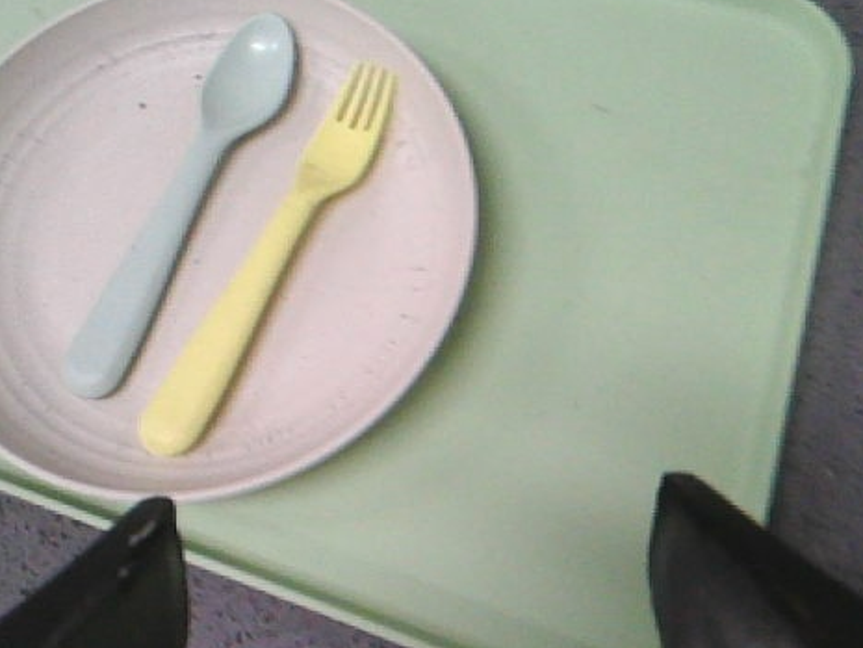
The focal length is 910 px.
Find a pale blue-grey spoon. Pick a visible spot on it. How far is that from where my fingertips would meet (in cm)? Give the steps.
Where the fingertips would meet: pixel (431, 556), depth: about 11.7 cm
Pale blue-grey spoon: pixel (179, 231), depth: about 32.9 cm
Ahead = object depth - fingertip depth = 32.9 - 11.7 = 21.2 cm
Right of the fingertips: about -8.5 cm
Down from the fingertips: about -5.9 cm
Distance = sqrt(ahead^2 + right^2 + down^2) = sqrt(21.2^2 + (-8.5)^2 + (-5.9)^2) = 23.6 cm
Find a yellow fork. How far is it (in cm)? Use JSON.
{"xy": [271, 279], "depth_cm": 31.9}
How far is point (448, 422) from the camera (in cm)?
30.9
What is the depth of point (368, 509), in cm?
30.0
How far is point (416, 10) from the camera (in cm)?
37.1
